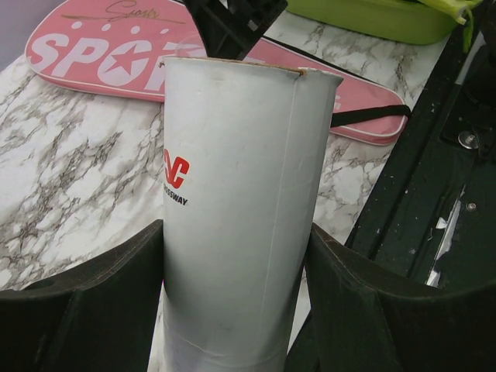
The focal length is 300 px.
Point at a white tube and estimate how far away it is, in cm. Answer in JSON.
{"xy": [246, 124], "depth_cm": 8.9}
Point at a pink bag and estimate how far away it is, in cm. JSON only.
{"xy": [102, 46], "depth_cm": 53.5}
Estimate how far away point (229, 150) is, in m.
0.09
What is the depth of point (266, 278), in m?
0.11
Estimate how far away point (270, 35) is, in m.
0.55
